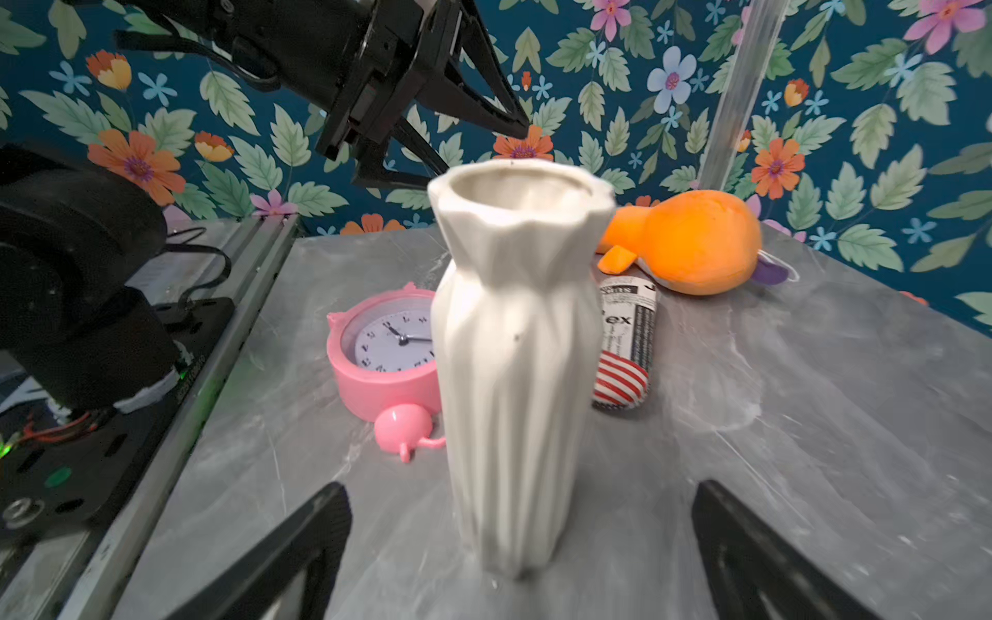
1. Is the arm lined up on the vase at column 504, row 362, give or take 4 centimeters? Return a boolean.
true
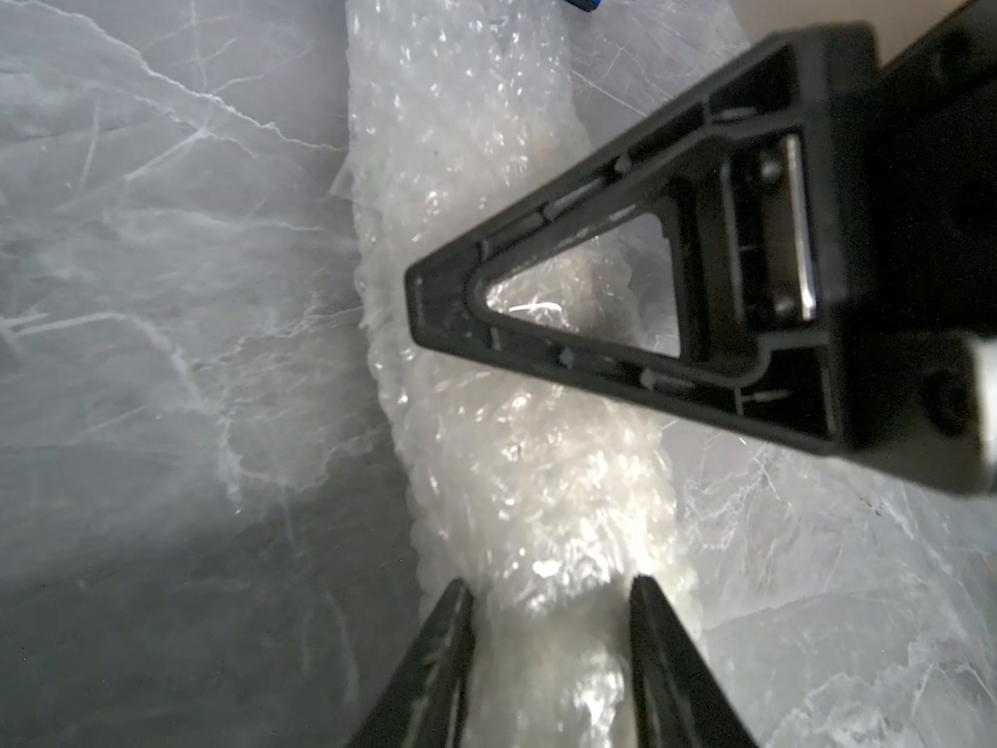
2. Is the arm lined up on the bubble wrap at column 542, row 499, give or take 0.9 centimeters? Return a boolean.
false
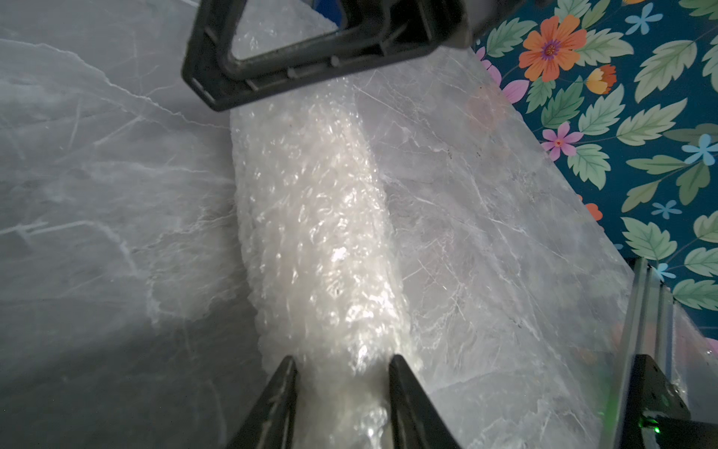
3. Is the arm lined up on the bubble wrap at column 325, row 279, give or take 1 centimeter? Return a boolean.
false
